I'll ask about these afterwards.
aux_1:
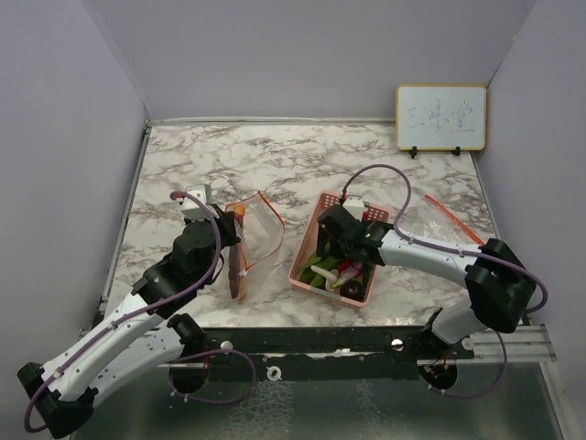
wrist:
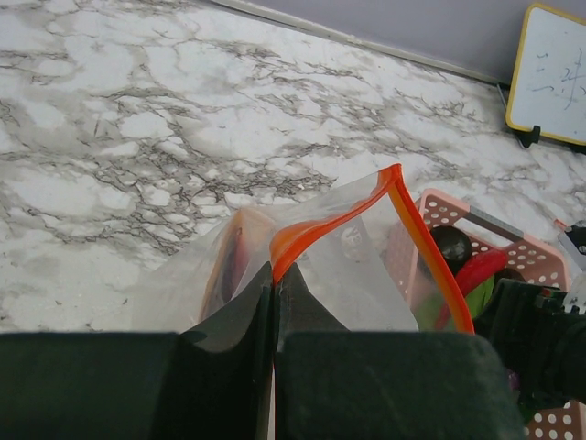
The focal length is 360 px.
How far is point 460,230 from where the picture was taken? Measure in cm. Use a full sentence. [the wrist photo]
The photo places point 460,230 at a depth of 43.3 centimetres.

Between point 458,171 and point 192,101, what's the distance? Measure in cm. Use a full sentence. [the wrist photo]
The Euclidean distance from point 458,171 to point 192,101 measures 41.4 centimetres.

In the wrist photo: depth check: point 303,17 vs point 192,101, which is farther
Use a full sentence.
Between point 303,17 and point 192,101, the more distant from the lens is point 303,17.

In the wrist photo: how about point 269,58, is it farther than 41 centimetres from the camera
Yes

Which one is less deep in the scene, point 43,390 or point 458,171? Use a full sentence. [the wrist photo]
Measured from the camera, the closer of point 43,390 and point 458,171 is point 43,390.

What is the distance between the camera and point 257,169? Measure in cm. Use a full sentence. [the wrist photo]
The photo places point 257,169 at a depth of 44.9 centimetres.

